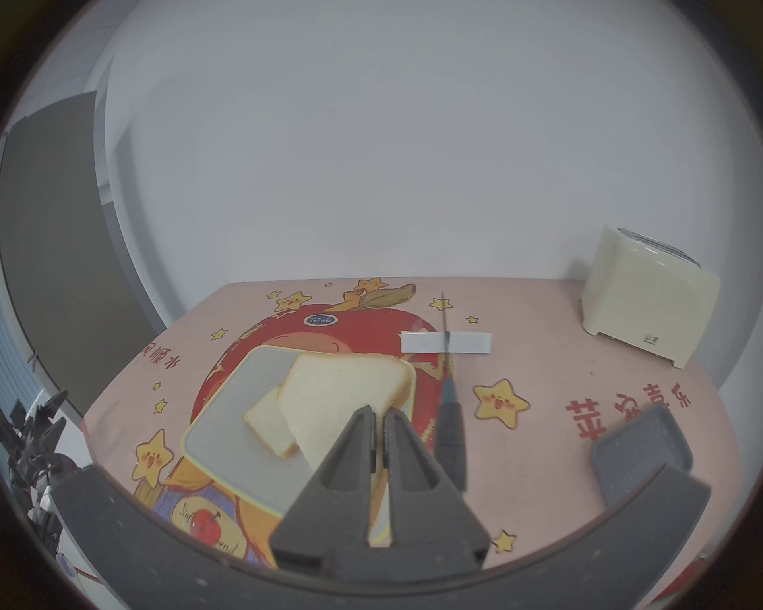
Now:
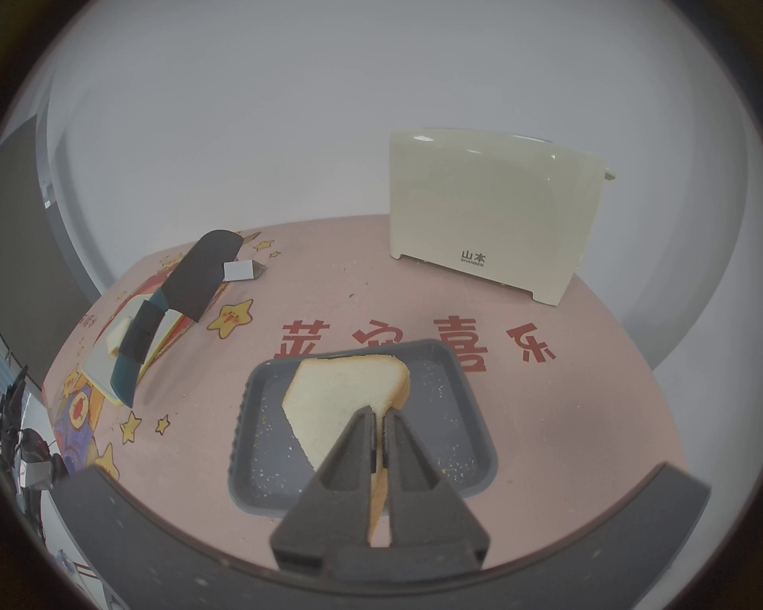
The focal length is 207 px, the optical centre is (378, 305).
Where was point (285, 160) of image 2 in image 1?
[455, 214]
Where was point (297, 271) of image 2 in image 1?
[523, 345]
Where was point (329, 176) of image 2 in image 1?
[495, 238]
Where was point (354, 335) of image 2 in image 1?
[616, 406]
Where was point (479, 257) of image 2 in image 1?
[654, 339]
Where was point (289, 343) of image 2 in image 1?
[583, 422]
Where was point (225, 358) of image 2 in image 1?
[537, 449]
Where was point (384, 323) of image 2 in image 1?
[624, 394]
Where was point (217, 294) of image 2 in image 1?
[445, 369]
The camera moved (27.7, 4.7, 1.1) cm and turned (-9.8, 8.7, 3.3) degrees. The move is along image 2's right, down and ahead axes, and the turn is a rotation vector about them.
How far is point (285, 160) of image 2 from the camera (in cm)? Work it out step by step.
In image 1: (455, 214)
Lens distortion: too large to triangulate
Depth by eye ≈ 35.1 cm
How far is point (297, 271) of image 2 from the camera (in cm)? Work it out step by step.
In image 1: (523, 345)
Lens distortion: too large to triangulate
Depth by eye ≈ 27.5 cm
